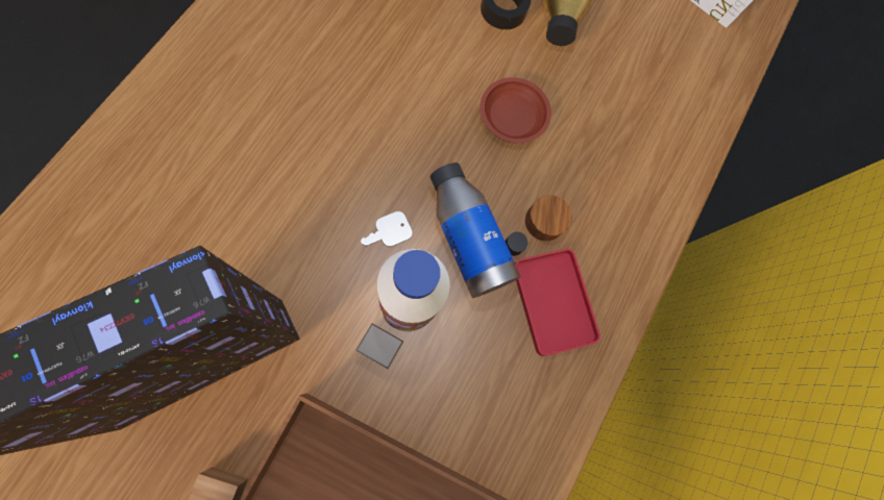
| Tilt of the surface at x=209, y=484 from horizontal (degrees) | 1 |
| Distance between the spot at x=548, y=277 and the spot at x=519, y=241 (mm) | 46 |
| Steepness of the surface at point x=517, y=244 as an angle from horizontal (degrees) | 1 |
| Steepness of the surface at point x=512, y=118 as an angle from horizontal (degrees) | 0 |
